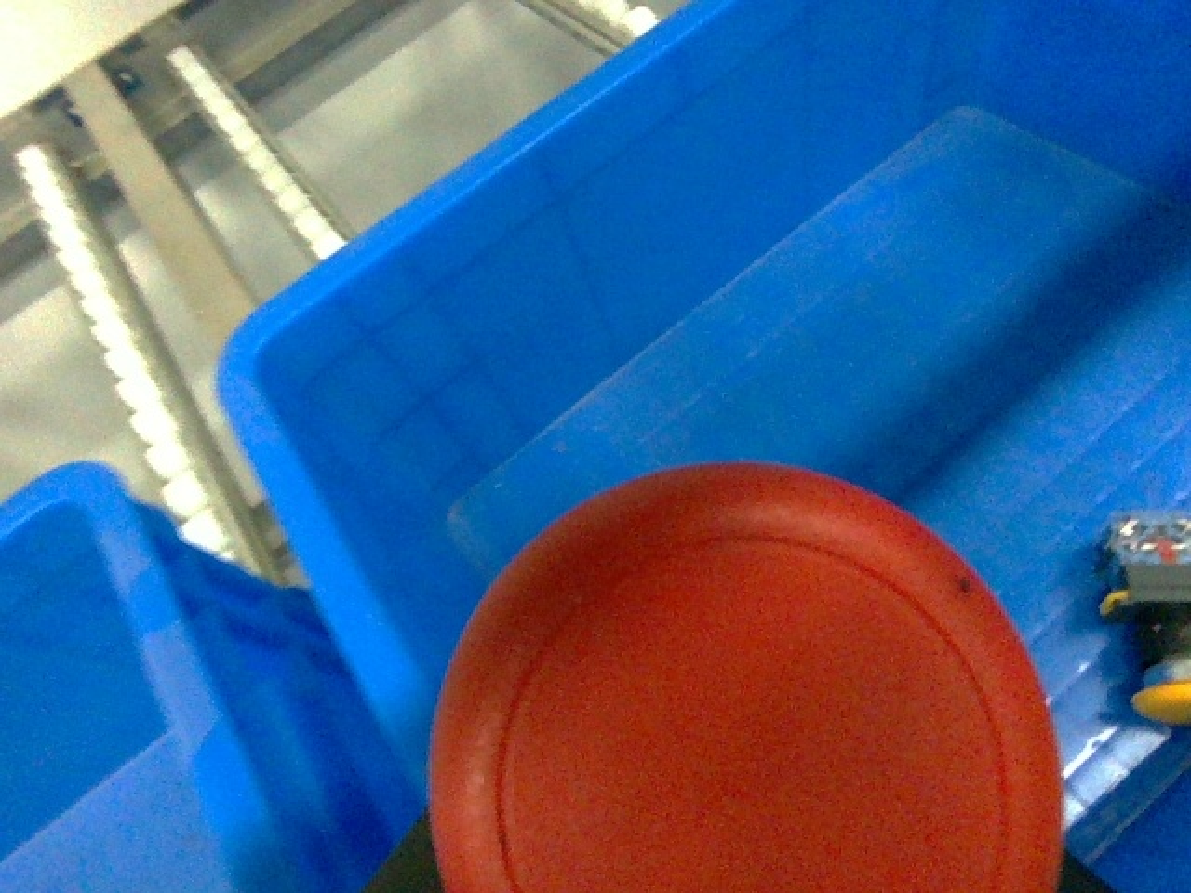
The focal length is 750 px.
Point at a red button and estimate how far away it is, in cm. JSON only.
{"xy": [747, 694], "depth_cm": 7.1}
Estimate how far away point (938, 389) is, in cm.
36.9
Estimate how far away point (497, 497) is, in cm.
38.3
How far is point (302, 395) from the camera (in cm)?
27.6
